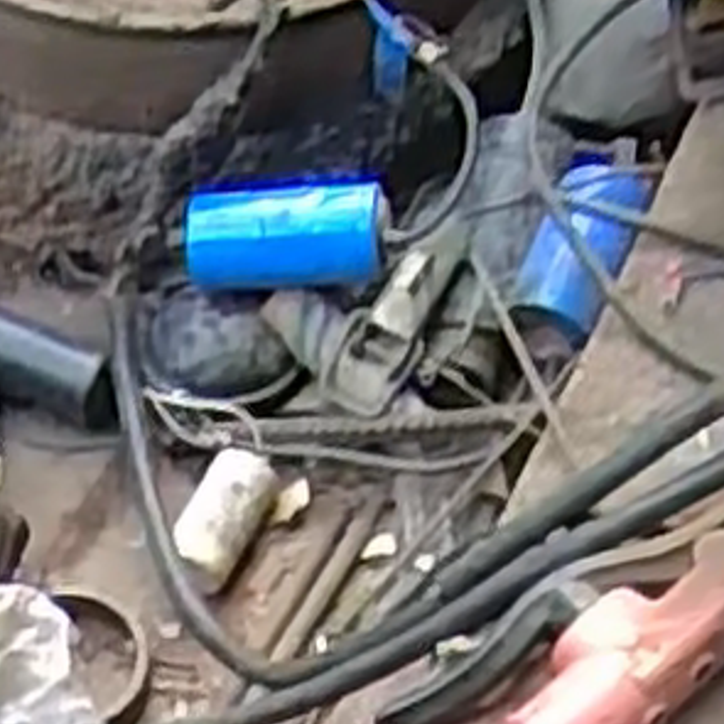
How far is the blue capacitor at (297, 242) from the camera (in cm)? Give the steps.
Opposite edges: (182, 241), (383, 232)
True size ≈ 10.5 cm
Size in pixels = √((383 - 182)² + (241 - 232)²) = 201 px
Focal length ≈ 1770 px
Distance from the camera = focal length × true size / size in pixels = 1770 × 10.5 / 201 = 92.5 cm
